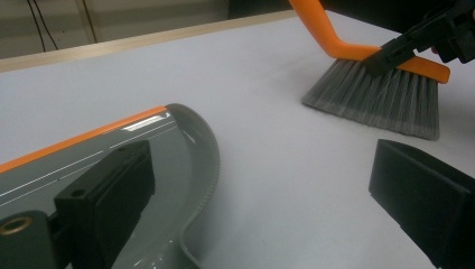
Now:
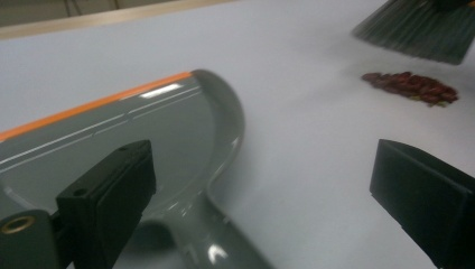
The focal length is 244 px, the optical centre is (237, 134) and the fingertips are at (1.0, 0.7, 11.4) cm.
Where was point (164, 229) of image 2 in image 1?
out of view
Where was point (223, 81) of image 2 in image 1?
[197, 115]
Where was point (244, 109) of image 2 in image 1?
[218, 143]
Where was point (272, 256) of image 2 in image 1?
out of view
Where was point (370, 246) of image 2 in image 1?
out of view
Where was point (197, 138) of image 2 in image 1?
[173, 175]
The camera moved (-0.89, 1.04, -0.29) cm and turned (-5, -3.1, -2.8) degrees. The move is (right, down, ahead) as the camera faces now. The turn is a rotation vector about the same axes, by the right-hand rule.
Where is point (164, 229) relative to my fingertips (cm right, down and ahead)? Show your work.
Same point in image 1: out of view, so can't triangulate
Depth by eye ~ 14.6 cm
Right of the camera = (x - centre x) * depth / focal length = (164 - 237) * 14.6 / 244 = -4.4 cm
Down from the camera = (y - centre y) * depth / focal length = (229 - 134) * 14.6 / 244 = 5.7 cm
From the fingertips = (right, down, depth) - fingertips = (-4.4, 5.7, 14.6) - (1.0, 0.7, 11.4) = (-5.4, 5.0, 3.2) cm
Between the fingers? no
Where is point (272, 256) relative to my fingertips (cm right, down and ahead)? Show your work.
Same point in image 1: out of view, so can't triangulate
Depth by eye ~ 14.2 cm
Right of the camera = (x - centre x) * depth / focal length = (272 - 237) * 14.2 / 244 = 2.0 cm
Down from the camera = (y - centre y) * depth / focal length = (256 - 134) * 14.2 / 244 = 7.1 cm
From the fingertips = (right, down, depth) - fingertips = (2.0, 7.1, 14.2) - (1.0, 0.7, 11.4) = (1.0, 6.4, 2.8) cm
Between the fingers? no
